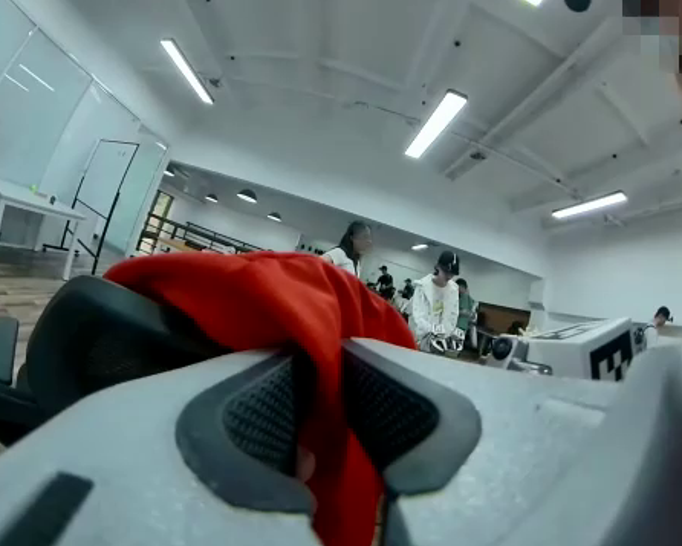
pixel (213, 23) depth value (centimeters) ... 169.6
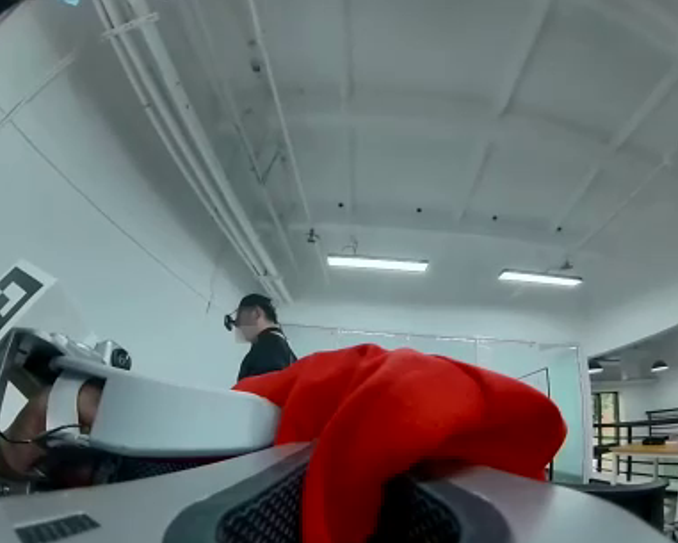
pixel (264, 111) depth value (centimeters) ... 258.3
